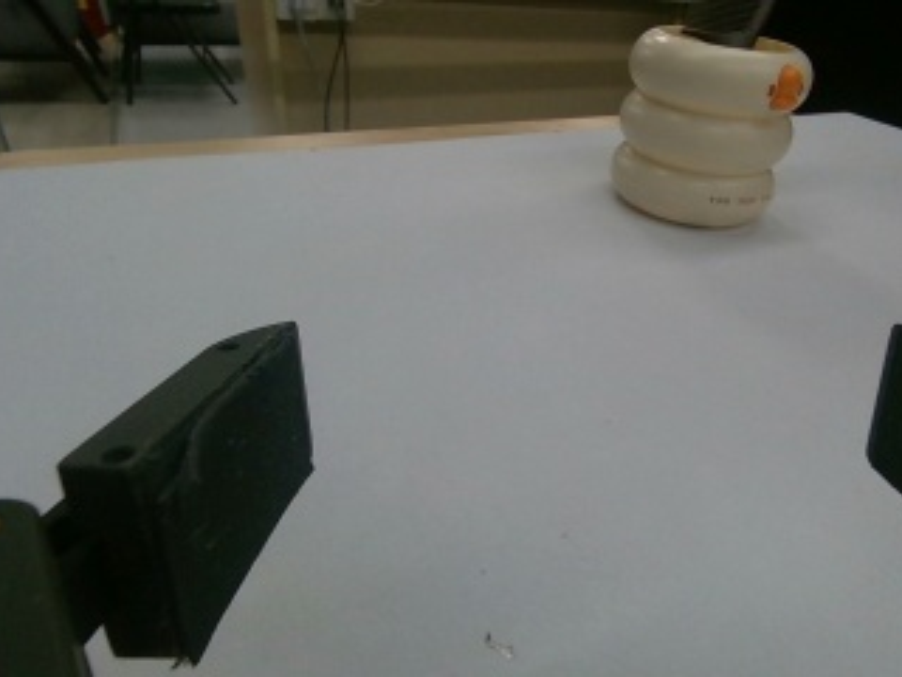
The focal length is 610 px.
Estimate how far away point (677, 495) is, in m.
0.19
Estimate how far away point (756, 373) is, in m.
0.25
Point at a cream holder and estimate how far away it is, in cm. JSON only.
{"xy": [717, 94], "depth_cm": 32.3}
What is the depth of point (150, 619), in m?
0.06
